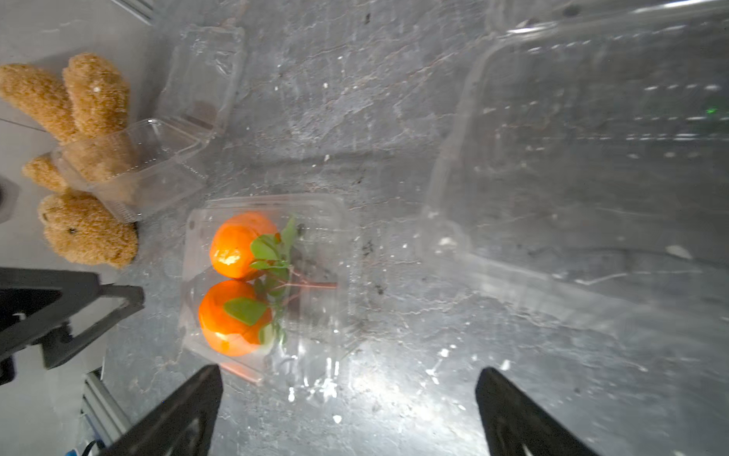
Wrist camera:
Relative to the camera, the surface at [507, 130] sits at a depth of 17.7 centimeters.
The picture puts the surface at [404, 104] at a depth of 21.4 centimeters.
Between the surface at [495, 142] and the surface at [580, 233], the one that lies farther from the camera is the surface at [495, 142].
The surface at [506, 398] is at a depth of 8.4 centimeters.
When the surface at [607, 394] and the surface at [134, 336] are compared by distance to the camera, the closer is the surface at [607, 394].
The surface at [495, 142] and the surface at [134, 336] are 56.6 centimeters apart.
